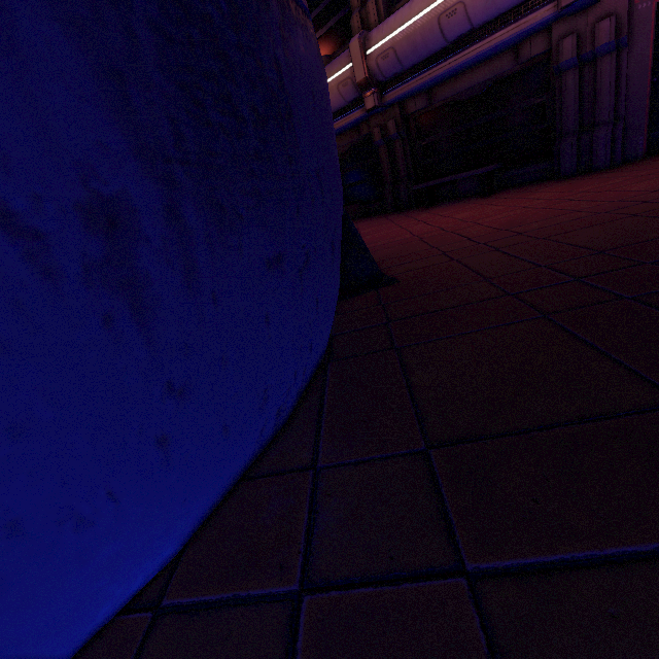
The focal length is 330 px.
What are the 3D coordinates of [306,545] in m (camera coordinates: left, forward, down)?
(0.07, 1.02, 0.67)

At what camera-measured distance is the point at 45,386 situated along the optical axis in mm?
622

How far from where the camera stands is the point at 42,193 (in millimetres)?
562

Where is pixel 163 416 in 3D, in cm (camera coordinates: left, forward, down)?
(44, 87, 23)

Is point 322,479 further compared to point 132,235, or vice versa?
point 322,479

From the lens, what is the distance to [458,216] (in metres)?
6.29

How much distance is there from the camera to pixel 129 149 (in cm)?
69

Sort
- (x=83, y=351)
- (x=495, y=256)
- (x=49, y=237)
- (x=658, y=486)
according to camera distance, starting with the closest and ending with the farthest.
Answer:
1. (x=49, y=237)
2. (x=83, y=351)
3. (x=658, y=486)
4. (x=495, y=256)

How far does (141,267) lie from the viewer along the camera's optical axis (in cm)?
73

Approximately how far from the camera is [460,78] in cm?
843

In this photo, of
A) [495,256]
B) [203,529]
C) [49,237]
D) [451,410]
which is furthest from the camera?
[495,256]

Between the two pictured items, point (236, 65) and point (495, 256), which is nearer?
point (236, 65)

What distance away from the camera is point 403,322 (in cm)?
239

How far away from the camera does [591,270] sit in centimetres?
236

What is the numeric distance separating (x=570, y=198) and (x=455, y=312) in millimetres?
4304

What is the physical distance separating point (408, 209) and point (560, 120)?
418 centimetres

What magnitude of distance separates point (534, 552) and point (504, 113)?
33.3 ft

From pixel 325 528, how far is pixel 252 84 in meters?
1.40

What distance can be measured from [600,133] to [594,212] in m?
4.57

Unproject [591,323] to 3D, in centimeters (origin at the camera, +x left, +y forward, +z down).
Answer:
(-137, 173, -3)

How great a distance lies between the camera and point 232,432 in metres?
1.17

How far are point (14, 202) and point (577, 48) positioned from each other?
31.4 ft

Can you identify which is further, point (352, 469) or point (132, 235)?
point (352, 469)
